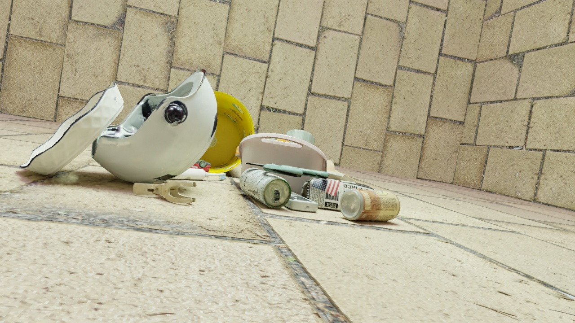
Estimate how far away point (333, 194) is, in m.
0.82
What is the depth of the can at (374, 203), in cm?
78.3
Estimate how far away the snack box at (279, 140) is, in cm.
99.8
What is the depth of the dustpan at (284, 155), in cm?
99.2
